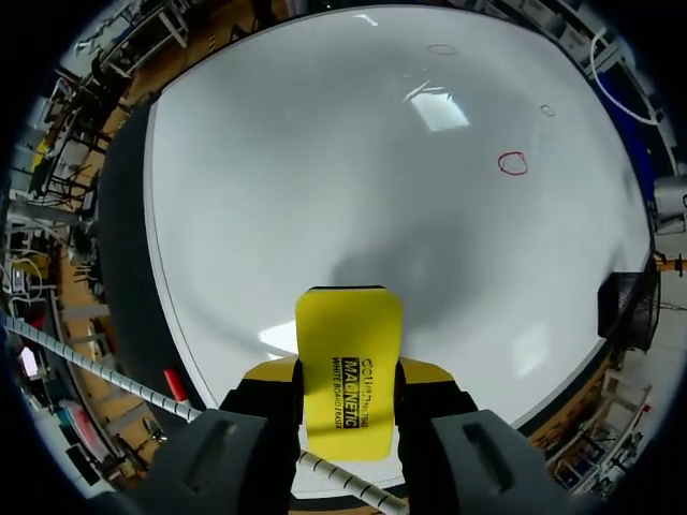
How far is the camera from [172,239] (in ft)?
0.54

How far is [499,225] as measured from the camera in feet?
0.51

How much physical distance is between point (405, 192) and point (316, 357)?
5.01 inches

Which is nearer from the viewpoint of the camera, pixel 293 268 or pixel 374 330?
pixel 374 330

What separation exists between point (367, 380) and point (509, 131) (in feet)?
0.81

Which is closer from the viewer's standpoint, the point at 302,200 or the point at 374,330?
the point at 374,330

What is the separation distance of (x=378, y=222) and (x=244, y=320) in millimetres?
126

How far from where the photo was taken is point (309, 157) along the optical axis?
162 millimetres

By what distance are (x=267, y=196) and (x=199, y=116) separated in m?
0.15

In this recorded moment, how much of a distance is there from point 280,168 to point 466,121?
0.17 meters

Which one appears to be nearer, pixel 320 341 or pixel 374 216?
pixel 320 341

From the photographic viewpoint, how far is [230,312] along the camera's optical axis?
0.526 ft

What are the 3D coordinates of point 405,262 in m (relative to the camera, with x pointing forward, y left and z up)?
(0.157, -0.040, 0.000)

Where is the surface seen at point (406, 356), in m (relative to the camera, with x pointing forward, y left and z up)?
(0.155, -0.043, -0.070)

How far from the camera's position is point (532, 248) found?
153 mm

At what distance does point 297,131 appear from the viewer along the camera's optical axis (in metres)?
0.16

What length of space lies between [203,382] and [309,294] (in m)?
0.17

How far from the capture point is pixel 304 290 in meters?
0.16

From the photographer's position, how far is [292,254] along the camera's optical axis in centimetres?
16.0

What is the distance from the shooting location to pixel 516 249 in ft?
0.50

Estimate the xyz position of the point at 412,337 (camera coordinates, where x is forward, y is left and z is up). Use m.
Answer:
(0.155, -0.047, -0.055)
